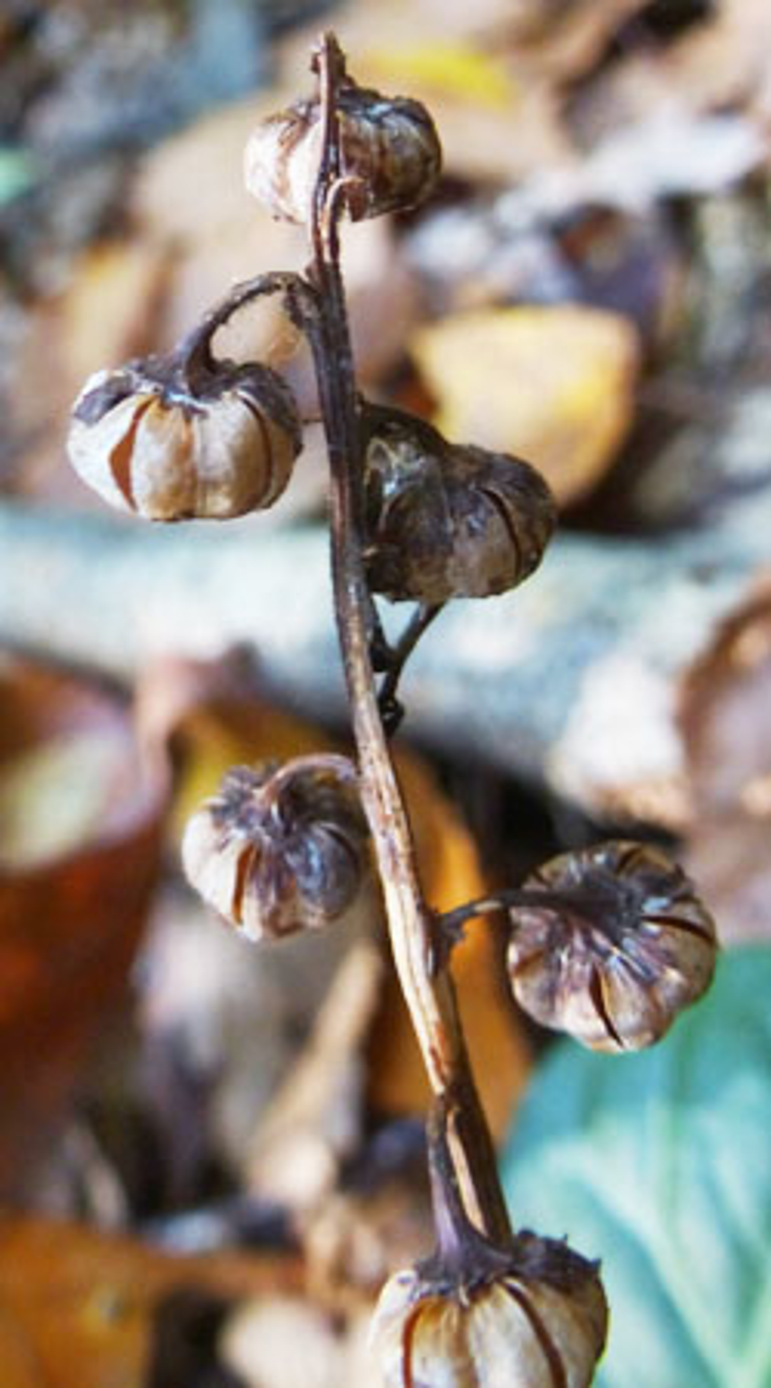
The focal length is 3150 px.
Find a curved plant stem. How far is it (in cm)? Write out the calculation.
Position in the image: (365, 695)
Endpoints: (328, 38), (485, 1232)
Size in the image = √((485 − 328)² + (1232 − 38)²) = 1204 px
Real size ≈ 3.8 cm
Distance from the camera = focal length × real size ÷ size in the image = 3150 × 3.8 ÷ 1204 = 9.9 cm
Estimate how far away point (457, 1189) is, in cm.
9.9
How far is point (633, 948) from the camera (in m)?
0.101
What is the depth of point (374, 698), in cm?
9.8
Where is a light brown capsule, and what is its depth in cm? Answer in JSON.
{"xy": [186, 439], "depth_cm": 9.4}
